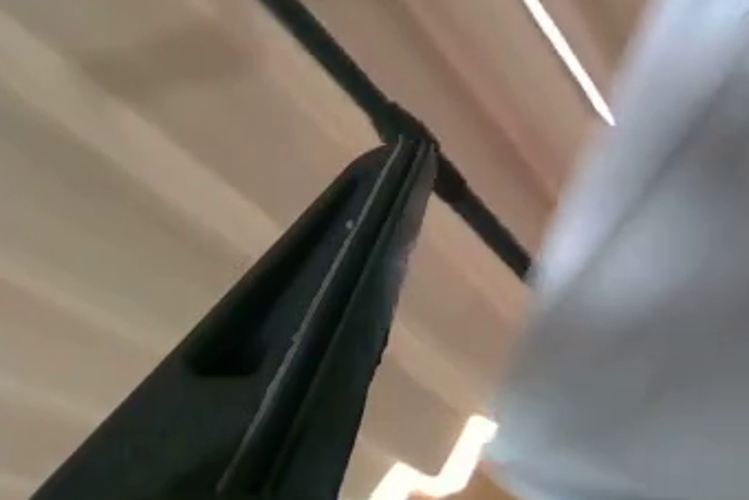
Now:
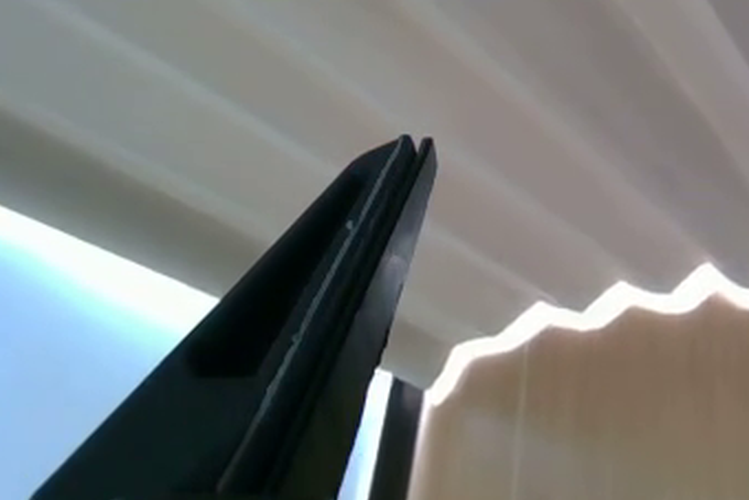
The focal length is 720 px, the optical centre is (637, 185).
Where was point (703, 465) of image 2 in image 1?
out of view
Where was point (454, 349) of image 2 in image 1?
out of view
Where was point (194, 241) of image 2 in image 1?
out of view
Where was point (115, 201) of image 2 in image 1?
out of view
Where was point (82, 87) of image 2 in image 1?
out of view
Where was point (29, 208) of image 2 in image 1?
out of view
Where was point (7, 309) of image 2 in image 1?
out of view
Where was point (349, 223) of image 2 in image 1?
on the gripper
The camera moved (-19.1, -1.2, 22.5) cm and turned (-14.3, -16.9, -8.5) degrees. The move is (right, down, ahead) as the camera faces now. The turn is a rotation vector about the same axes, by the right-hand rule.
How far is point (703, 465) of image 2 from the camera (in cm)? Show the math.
In image 1: out of view, so can't triangulate
Depth by eye ~ 106.7 cm
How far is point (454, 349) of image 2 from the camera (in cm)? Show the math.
In image 1: out of view, so can't triangulate
Depth by eye ~ 133.2 cm
